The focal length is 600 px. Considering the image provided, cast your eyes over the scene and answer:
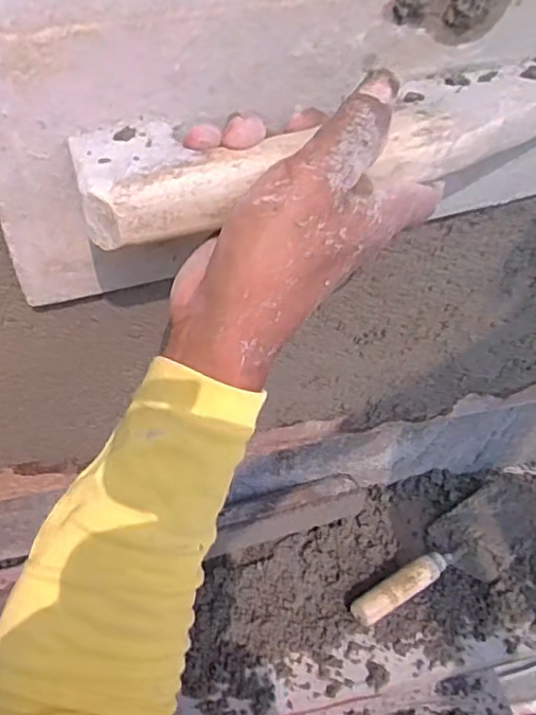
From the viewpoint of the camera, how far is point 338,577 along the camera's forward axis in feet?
2.315

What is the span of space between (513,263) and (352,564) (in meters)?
0.402

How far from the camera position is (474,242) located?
1.520ft

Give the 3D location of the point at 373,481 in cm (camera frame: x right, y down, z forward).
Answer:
(13.8, 17.0, 80.1)

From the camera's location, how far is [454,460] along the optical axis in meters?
0.830

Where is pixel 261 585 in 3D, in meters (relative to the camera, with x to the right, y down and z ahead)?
(-0.008, 0.270, 0.672)

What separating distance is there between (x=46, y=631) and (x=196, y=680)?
0.383 m

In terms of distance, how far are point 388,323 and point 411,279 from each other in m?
0.043

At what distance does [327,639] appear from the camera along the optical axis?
25.75 inches

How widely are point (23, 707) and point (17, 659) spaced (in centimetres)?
2.5

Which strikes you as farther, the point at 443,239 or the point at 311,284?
the point at 443,239

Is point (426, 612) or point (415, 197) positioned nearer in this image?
point (415, 197)

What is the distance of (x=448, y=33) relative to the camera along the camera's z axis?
0.335 meters

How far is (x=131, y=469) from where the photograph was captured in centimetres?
27.8

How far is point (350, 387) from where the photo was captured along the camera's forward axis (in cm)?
55.0

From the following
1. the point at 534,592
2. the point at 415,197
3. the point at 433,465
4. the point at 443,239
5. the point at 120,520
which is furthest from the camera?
the point at 433,465

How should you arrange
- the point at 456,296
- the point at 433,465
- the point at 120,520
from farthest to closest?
the point at 433,465
the point at 456,296
the point at 120,520

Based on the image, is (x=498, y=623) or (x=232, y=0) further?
(x=498, y=623)

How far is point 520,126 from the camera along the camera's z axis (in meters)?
0.346

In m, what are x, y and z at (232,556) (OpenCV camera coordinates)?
(-0.043, 0.242, 0.689)

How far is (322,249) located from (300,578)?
1.702ft

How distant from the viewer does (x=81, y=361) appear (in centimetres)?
41.9

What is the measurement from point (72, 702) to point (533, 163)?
0.415 m
